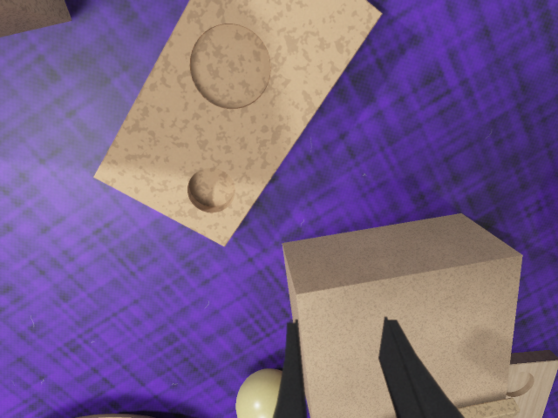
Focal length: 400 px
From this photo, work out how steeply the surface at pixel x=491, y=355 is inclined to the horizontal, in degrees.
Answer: 0
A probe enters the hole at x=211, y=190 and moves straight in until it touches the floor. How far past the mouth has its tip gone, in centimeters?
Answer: 0.8
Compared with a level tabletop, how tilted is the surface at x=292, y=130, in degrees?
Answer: 0
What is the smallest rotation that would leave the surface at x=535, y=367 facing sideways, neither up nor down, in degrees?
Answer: 89
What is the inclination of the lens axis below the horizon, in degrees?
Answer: 68
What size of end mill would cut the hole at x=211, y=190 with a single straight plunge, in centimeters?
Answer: 2.3
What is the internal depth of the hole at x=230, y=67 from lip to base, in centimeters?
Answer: 0.4
